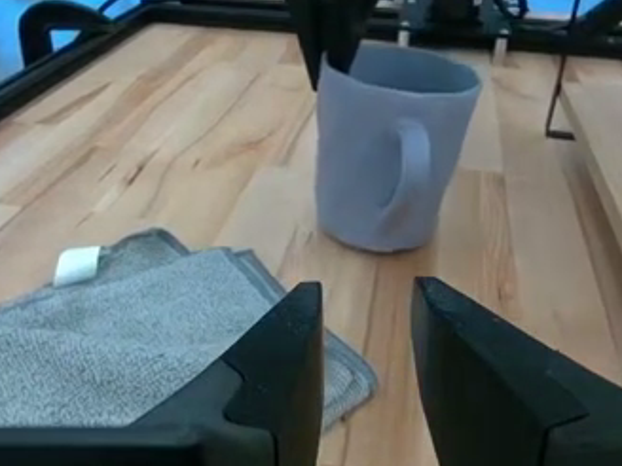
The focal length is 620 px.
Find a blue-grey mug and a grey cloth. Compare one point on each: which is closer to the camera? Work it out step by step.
Blue-grey mug: pixel (397, 105), depth ~ 30.1 cm
Grey cloth: pixel (84, 351), depth ~ 25.5 cm
Compare the depths: 25.5 < 30.1
Answer: grey cloth
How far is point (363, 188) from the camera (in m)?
0.337
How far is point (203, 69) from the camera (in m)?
0.628
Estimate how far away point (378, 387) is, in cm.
27.6
